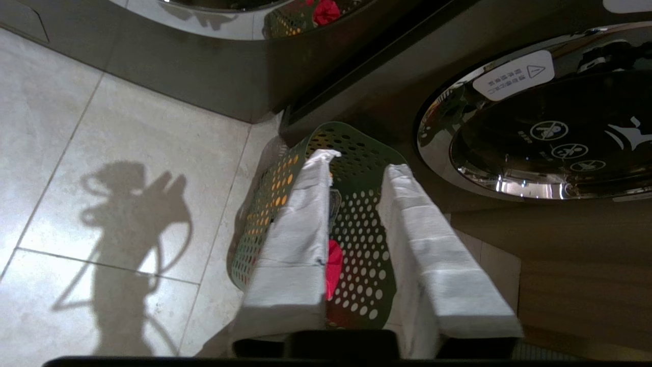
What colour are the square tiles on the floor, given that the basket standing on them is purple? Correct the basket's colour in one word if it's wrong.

Green

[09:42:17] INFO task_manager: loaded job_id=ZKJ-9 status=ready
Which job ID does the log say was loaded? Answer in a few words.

Job ID ZKJ-9

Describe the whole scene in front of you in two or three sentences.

You are looking down at a green perforated basket on a pale tiled floor, with something bright red inside it. Dark appliances with round, shiny-rimmed doors stand beside it. Your white-wrapped fingers reach over the basket, and a shadow falls across the tiles on the left.

Compute the depth of the basket near (356, 229) in camera coordinates.

81.7 centimetres.

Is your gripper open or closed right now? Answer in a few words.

It is open.

depth of point (271, 126)

92.0 centimetres.

